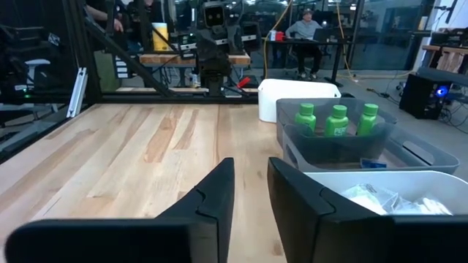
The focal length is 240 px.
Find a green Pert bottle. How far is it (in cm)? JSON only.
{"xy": [306, 119], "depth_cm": 41.6}
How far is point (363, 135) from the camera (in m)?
0.41
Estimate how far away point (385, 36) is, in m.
4.19
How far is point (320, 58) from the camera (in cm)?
401.1
